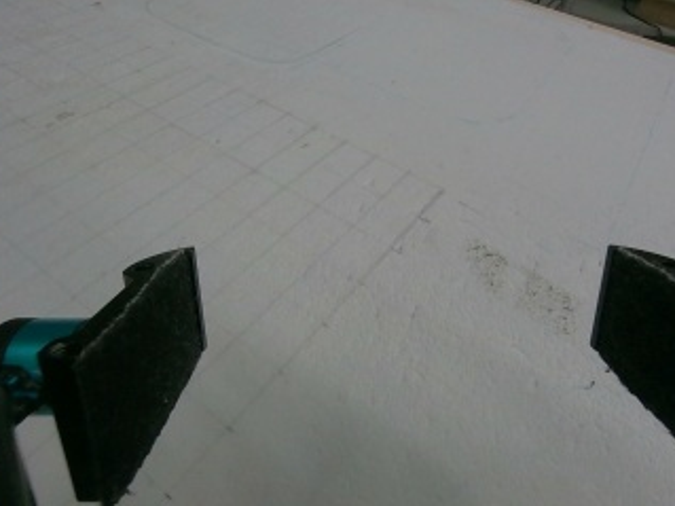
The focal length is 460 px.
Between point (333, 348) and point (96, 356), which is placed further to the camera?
point (333, 348)

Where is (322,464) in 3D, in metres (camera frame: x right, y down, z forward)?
(-0.004, 0.063, 0.136)

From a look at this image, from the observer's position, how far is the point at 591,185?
0.757ft

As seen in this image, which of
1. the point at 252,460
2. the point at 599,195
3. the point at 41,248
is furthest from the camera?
the point at 599,195

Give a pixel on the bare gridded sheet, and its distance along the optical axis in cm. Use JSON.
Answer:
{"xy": [345, 157], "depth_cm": 23.4}

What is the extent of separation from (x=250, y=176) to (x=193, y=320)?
133 millimetres

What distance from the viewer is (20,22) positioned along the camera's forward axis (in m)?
0.310

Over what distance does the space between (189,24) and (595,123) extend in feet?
0.904

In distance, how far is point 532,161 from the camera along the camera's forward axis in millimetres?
240

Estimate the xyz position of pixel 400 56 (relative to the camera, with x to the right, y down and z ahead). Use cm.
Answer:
(4.3, -13.4, 31.0)

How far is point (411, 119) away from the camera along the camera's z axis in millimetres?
259

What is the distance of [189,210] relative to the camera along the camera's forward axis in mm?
202

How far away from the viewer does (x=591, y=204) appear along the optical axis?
0.221 meters

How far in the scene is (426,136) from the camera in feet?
0.820

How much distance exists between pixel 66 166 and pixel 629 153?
0.959 feet

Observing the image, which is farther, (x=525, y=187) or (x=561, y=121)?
(x=561, y=121)

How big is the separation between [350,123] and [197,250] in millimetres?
115

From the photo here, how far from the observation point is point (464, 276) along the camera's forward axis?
187 millimetres
